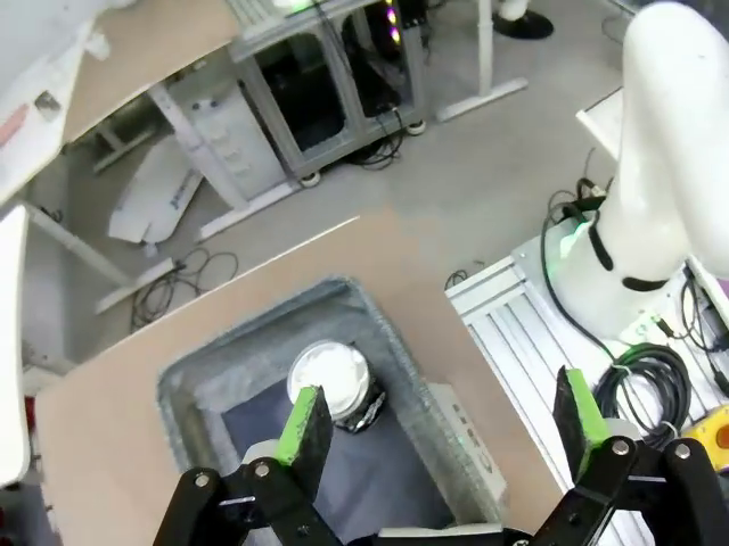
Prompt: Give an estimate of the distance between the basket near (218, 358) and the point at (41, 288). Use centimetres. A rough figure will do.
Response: 176

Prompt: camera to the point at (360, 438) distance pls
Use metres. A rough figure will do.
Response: 0.37

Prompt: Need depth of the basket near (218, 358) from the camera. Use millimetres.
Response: 377

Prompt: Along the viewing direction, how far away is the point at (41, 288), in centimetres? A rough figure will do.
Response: 150

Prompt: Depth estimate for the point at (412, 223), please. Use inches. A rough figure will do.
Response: 57

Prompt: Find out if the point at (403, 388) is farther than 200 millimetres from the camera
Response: Yep.

